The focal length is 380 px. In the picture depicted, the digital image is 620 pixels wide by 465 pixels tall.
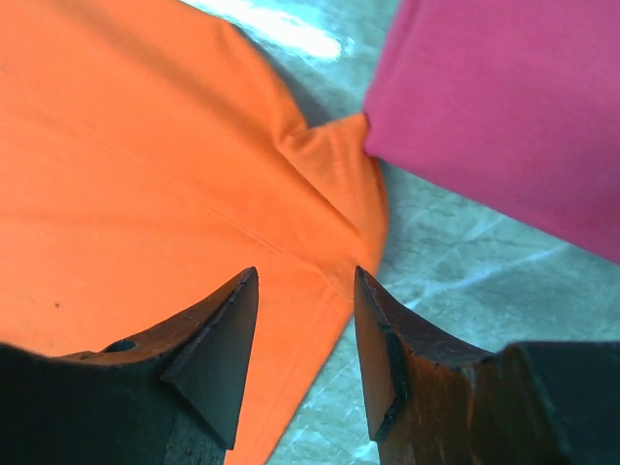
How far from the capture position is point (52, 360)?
4.1cm

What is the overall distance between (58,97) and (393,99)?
0.201 m

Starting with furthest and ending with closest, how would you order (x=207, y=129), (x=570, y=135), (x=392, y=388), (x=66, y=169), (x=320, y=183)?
(x=66, y=169)
(x=207, y=129)
(x=320, y=183)
(x=570, y=135)
(x=392, y=388)

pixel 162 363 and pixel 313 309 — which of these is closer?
pixel 162 363

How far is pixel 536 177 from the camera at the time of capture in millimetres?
144

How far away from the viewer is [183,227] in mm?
228

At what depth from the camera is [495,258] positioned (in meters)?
0.184

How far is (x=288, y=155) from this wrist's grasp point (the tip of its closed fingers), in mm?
53

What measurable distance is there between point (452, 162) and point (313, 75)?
7.9cm

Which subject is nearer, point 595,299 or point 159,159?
point 595,299

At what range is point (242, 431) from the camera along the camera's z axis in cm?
26.4

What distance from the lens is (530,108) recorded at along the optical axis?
135 millimetres

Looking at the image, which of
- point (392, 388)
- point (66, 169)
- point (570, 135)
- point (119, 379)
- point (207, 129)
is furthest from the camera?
point (66, 169)

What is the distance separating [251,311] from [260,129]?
0.329 feet

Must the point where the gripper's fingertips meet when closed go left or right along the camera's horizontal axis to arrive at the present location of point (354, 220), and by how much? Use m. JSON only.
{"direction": "right", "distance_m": 0.022}

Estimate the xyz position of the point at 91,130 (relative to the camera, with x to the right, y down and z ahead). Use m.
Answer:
(-0.135, -0.060, 0.226)

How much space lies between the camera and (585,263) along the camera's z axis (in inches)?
6.83

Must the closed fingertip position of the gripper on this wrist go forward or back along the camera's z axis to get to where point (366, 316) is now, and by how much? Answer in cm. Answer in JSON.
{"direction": "back", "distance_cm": 4.2}

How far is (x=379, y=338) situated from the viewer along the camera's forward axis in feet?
0.281

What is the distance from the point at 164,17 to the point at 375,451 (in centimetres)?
21.3

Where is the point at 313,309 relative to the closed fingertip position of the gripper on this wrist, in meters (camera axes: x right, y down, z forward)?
(0.003, 0.027, 0.071)

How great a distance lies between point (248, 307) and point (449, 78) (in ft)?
0.364

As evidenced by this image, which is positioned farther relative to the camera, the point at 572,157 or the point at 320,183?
the point at 320,183

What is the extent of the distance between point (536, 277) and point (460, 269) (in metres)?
0.035

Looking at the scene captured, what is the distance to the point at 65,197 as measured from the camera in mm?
247

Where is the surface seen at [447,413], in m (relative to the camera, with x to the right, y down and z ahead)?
(0.017, 0.024, 0.050)

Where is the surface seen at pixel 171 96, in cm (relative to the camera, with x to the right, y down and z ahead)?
(-7.9, -7.2, 20.4)
